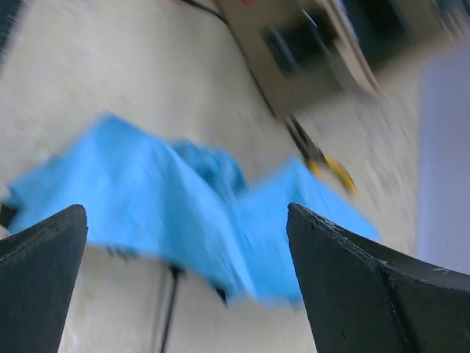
In the photo, the blue fabric near (174, 208) is found to the left of the gripper.
To bring the tool in line with the pliers near (317, 161), nudge it right.
The gripper's remaining advance to be level with the pliers near (317, 161) is 29 cm.
